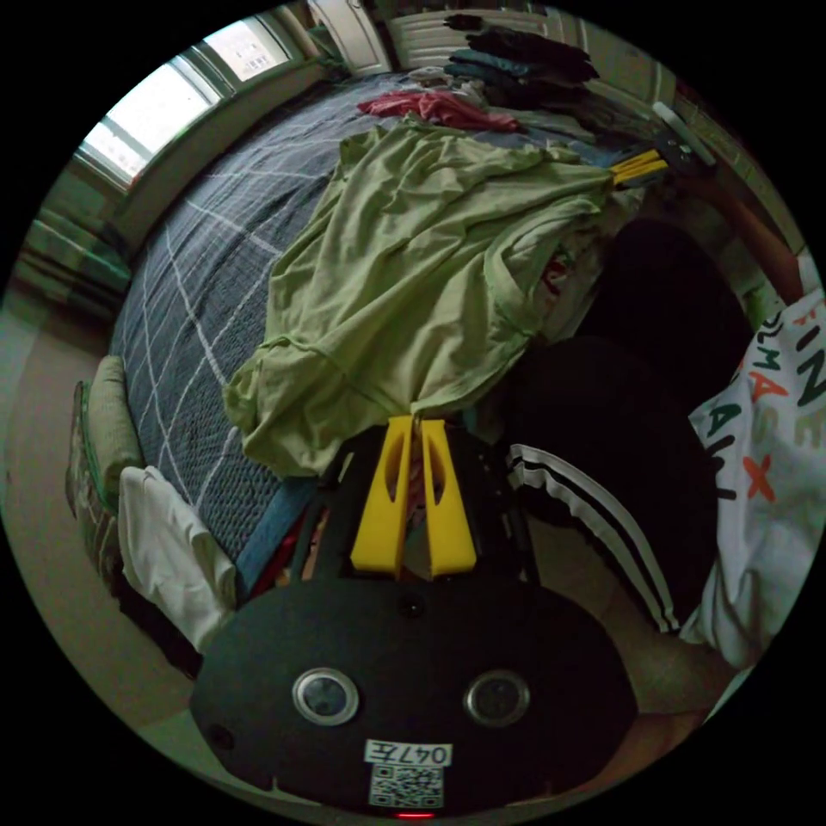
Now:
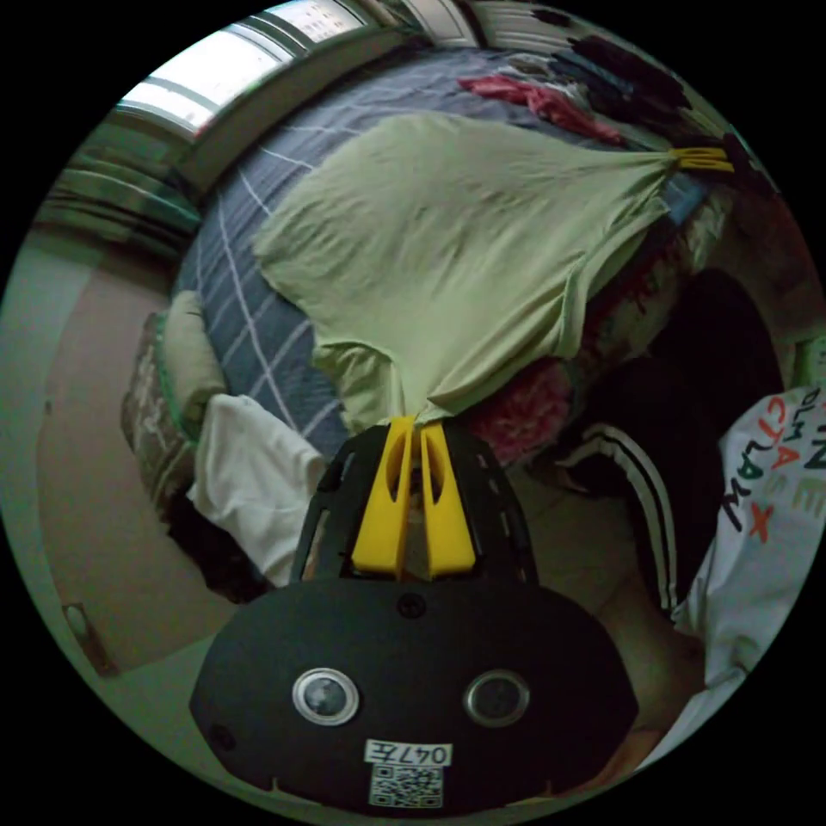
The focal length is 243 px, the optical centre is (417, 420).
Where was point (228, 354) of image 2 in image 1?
[140, 421]
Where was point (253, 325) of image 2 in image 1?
[156, 390]
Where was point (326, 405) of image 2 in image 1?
[208, 474]
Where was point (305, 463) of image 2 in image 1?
[191, 540]
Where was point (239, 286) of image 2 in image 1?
[148, 349]
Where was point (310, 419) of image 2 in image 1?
[198, 490]
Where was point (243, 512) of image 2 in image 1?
[163, 590]
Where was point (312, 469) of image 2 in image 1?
[199, 546]
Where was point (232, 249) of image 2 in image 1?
[147, 309]
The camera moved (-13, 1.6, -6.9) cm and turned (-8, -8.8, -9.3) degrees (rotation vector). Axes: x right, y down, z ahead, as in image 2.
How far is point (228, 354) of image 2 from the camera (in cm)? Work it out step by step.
In image 1: (140, 421)
Lens distortion: too large to triangulate
Depth by eye ≈ 56.7 cm
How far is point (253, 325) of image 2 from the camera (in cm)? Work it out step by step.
In image 1: (156, 390)
Lens distortion: too large to triangulate
Depth by eye ≈ 53.2 cm
